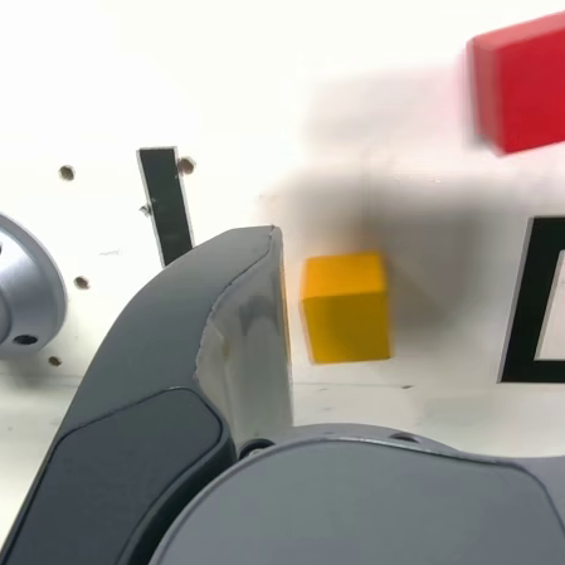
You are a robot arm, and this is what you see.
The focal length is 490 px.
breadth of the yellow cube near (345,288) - 1.5 in
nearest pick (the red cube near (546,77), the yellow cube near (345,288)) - the red cube
